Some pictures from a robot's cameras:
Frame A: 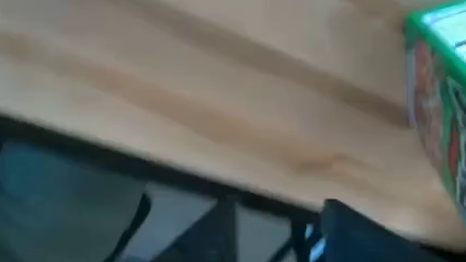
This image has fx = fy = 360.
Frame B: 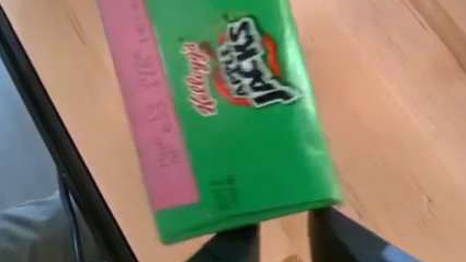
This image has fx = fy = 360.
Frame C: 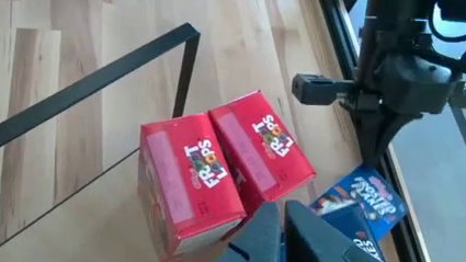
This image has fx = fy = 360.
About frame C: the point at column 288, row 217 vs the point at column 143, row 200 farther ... point at column 143, row 200
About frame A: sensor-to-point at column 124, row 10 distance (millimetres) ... 171
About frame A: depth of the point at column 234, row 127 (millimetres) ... 215
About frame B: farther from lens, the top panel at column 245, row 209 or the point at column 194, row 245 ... point at column 194, row 245
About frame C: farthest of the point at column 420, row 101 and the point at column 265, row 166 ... point at column 420, row 101
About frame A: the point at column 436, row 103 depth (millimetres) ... 149
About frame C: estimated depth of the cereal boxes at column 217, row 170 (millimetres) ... 211
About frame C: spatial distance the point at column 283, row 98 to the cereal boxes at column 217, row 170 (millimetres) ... 274
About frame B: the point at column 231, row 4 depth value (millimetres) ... 78
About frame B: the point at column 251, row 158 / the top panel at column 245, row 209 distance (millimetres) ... 11
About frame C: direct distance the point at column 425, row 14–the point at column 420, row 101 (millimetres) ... 79
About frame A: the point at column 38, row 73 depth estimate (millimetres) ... 193
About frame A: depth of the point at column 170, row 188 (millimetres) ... 252
